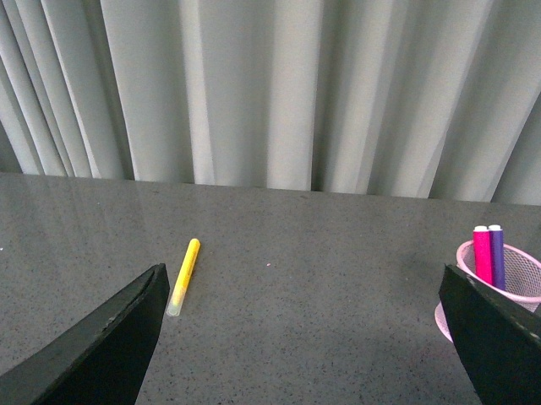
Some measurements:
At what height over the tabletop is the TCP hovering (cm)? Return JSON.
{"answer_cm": 24.8}
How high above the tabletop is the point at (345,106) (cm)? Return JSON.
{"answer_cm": 17.5}
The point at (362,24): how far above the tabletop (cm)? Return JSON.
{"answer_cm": 30.4}
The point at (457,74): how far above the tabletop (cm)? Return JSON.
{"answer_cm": 23.9}
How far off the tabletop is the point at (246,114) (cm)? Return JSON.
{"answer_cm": 14.6}
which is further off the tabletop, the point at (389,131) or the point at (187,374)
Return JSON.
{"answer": "point at (389,131)"}
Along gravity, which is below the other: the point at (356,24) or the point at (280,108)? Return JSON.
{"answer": "point at (280,108)"}
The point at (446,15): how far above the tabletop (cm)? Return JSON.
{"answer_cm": 32.0}
